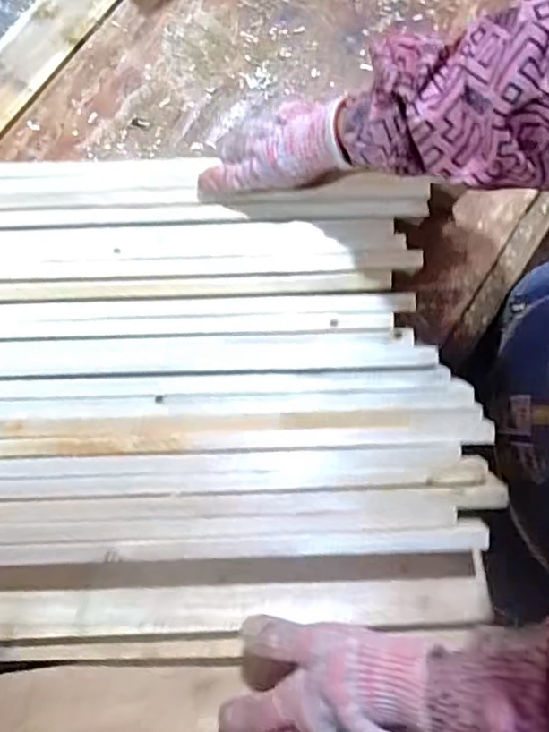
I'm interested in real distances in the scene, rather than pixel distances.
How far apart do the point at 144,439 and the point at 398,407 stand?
0.213 m

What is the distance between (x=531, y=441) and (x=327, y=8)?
1.692ft

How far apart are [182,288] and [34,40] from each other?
1.222 ft

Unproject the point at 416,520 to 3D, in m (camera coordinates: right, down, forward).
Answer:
(0.112, 0.119, 0.496)

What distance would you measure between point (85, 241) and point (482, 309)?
1.286 feet

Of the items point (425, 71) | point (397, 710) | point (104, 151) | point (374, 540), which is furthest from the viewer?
point (104, 151)

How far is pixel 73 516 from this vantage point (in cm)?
49.7

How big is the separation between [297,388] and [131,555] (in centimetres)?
18.7

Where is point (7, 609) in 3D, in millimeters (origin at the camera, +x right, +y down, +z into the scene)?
(-225, 201, 523)

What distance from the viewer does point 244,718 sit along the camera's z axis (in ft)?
1.627

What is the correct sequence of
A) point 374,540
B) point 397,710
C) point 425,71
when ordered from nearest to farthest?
point 425,71, point 397,710, point 374,540

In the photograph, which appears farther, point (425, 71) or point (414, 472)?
point (414, 472)

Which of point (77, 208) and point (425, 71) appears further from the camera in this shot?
point (77, 208)

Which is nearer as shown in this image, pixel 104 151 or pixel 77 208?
pixel 77 208

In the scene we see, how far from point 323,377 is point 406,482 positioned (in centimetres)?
10.7

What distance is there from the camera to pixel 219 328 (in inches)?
20.34

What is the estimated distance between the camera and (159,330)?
0.516 metres

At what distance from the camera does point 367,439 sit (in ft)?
1.670

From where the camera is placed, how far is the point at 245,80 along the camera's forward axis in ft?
2.057

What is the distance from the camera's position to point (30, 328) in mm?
519

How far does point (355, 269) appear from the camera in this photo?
52.1cm

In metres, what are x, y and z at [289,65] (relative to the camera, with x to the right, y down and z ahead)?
(0.016, -0.335, 0.630)

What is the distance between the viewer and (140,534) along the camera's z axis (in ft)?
1.617
